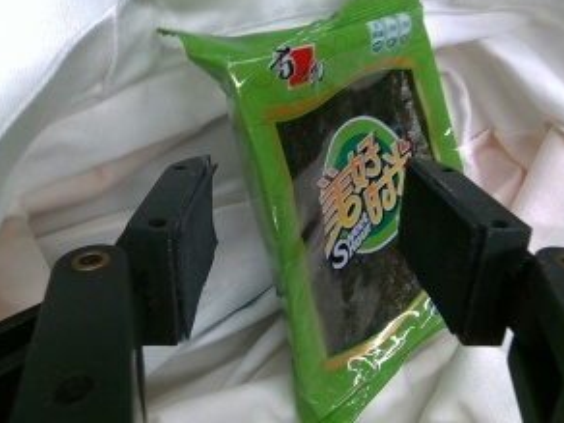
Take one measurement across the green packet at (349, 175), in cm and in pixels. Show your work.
Actual size ~ 12.6 cm
Edges: (298, 28), (411, 350)
Size in the image = sqrt((411 - 298)**2 + (350 - 28)**2) = 341 px
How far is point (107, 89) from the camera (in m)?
0.124
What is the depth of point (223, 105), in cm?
16.8
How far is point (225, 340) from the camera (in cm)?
16.5
